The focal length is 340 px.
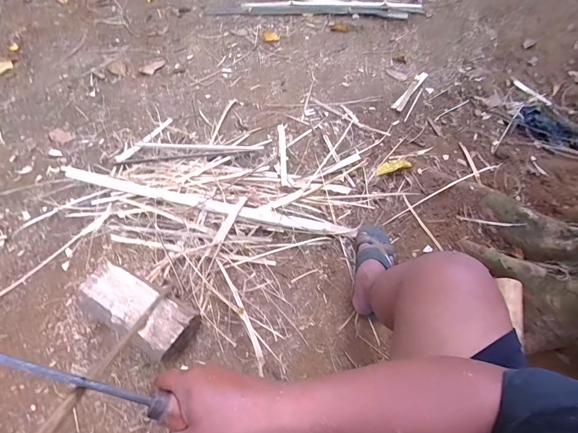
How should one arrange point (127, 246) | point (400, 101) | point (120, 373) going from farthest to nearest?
point (400, 101) → point (127, 246) → point (120, 373)

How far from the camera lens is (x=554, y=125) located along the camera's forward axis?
136.0cm

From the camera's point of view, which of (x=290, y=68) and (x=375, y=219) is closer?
(x=375, y=219)

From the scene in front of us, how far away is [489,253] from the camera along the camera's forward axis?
0.964 meters

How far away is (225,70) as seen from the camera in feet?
4.730

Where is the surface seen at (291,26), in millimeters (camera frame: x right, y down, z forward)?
(10, -896, 1618)

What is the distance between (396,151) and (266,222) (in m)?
0.587

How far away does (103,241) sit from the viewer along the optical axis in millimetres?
997

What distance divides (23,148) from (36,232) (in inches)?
14.96

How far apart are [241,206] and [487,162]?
0.915m

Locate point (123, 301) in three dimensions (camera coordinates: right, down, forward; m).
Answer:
(-0.377, 0.193, 0.782)

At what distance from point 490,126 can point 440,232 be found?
0.613 metres

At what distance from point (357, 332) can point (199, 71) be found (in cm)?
119.9

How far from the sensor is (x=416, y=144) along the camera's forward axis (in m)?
1.307

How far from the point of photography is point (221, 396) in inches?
11.75

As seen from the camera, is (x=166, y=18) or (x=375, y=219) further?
(x=166, y=18)

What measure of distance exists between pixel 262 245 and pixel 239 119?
0.538 metres

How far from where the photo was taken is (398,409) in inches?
11.44

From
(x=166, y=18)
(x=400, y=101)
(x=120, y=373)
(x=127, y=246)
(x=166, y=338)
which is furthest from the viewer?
(x=166, y=18)

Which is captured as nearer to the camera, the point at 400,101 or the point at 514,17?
the point at 400,101

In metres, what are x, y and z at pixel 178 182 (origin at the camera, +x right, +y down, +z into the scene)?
(-0.339, -0.104, 1.053)

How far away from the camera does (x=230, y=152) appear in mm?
1144

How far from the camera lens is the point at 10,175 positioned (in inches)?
45.01
